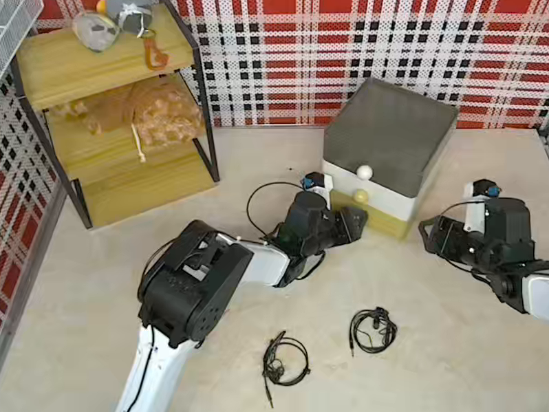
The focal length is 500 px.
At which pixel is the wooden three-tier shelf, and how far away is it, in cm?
(122, 134), 96.8 cm
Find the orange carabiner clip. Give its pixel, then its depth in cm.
(162, 61), 87.0 cm
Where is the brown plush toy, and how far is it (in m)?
(161, 112), 0.899 m
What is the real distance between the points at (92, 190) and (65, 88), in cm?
35.3
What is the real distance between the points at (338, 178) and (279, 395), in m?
0.410
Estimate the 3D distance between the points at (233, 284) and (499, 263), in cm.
39.1
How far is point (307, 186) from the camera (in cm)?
96.1
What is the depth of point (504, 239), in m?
0.729
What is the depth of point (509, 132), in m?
1.291
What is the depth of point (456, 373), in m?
0.868
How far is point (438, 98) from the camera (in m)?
1.230
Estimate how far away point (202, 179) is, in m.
1.136
